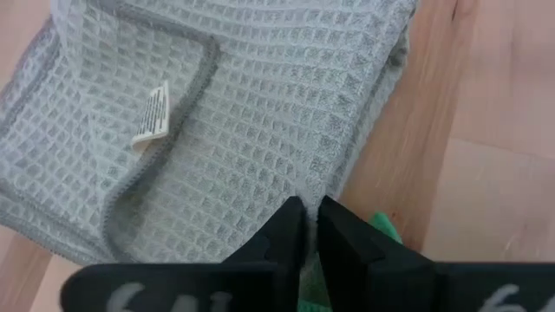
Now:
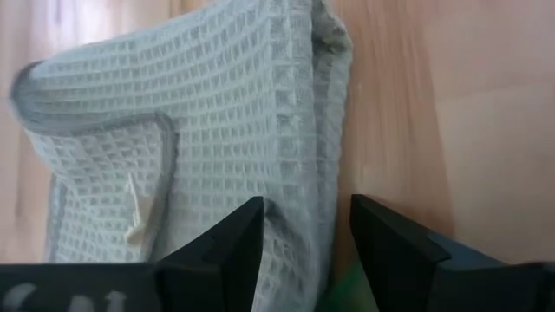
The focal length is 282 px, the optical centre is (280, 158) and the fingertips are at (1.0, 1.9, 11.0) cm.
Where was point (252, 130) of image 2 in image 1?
[292, 93]
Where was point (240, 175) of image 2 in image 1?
[266, 129]
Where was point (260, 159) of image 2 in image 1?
[292, 122]
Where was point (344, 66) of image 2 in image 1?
[394, 78]
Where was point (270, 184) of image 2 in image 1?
[296, 148]
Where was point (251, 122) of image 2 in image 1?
[292, 85]
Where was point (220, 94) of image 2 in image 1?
[273, 47]
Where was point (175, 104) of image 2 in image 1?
[224, 37]
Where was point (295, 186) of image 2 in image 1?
[325, 161]
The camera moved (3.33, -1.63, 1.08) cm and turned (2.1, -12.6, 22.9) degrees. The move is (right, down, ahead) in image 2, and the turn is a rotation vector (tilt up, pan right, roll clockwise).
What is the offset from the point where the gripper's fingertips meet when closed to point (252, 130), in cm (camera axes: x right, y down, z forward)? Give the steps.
Match in image 1: (292, 93)
Lens distortion: small
With the camera's turn undone = (292, 93) rotated by (-2.1, 12.6, -22.9) degrees = (329, 90)
Shift in x = 329 - 252 = 77 px
Pixels from centre = 329 - 280 = 49 px
Depth = (focal length * move right - pixels from centre * move ahead) / shift = (282 * 3.33 - 49 * 1.08) / 77 = (939.06 - 52.92) / 77 = 886.14 / 77 = 11.5 cm
Right of the camera = (x - centre x) * depth / focal length = (252 - 280) * 11.5 / 282 = -1.1 cm
Down from the camera = (y - centre y) * depth / focal length = (130 - 158) * 11.5 / 282 = -1.1 cm
Offset = (right, down, depth) - fingertips = (-1.1, -1.1, 11.5) - (1.0, 1.9, 11.0) = (-2.1, -3.0, 0.5) cm
Between the fingers? no
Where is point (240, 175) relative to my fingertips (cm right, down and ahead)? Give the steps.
Match in image 1: (266, 129)
Lens distortion: small
With the camera's turn undone = (266, 129) rotated by (-2.1, 12.6, -22.9) degrees = (318, 134)
Shift in x = 318 - 240 = 78 px
Pixels from centre = 318 - 280 = 38 px
Depth = (focal length * move right - pixels from centre * move ahead) / shift = (282 * 3.33 - 38 * 1.08) / 78 = (939.06 - 41.04) / 78 = 898.02 / 78 = 11.5 cm
Right of the camera = (x - centre x) * depth / focal length = (240 - 280) * 11.5 / 282 = -1.6 cm
Down from the camera = (y - centre y) * depth / focal length = (175 - 158) * 11.5 / 282 = 0.7 cm
Offset = (right, down, depth) - fingertips = (-1.6, 0.7, 11.5) - (1.0, 1.9, 11.0) = (-2.6, -1.2, 0.5) cm
Between the fingers? maybe
